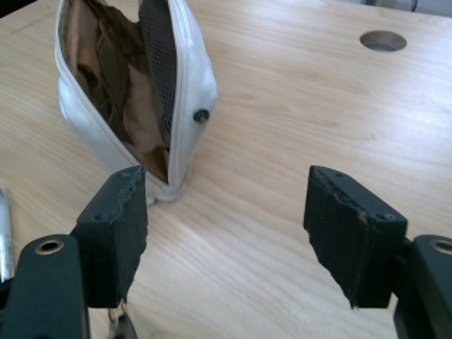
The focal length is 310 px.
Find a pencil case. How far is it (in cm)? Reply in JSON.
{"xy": [139, 84], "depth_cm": 33.6}
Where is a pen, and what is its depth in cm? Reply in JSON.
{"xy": [3, 236], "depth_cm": 22.4}
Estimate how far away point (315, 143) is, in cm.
26.4
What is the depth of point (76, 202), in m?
0.249
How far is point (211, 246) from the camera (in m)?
0.213
